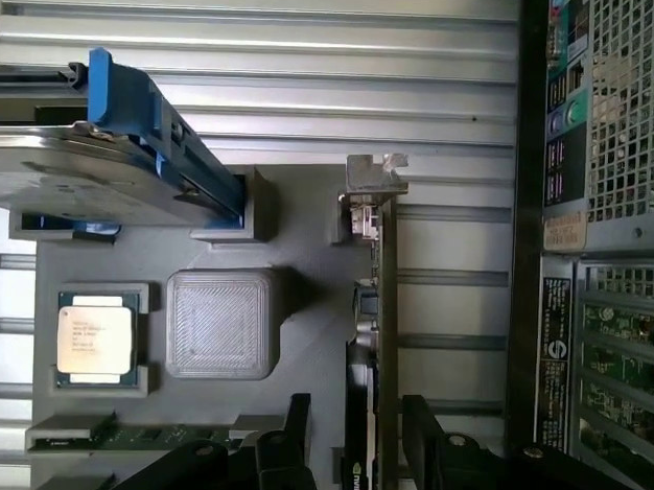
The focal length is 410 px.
Where along the depth axis is pixel 391,462, counting from the camera?
Answer: 238 mm
Is pixel 483,432 or pixel 96,159 the nearer one?
Answer: Pixel 96,159
Find the distance between pixel 30,125 and the camera.
Answer: 98 mm
How far off is pixel 629,127 from whoever took this picture?
Answer: 168 mm
Checking: how far is pixel 390,355 from my camera right now?
Answer: 248 mm
How far does pixel 313,193 lie from the point of view of this shot?
Answer: 251 mm
Give the 3D distance separating pixel 96,159 and pixel 483,432.
Answer: 250 mm
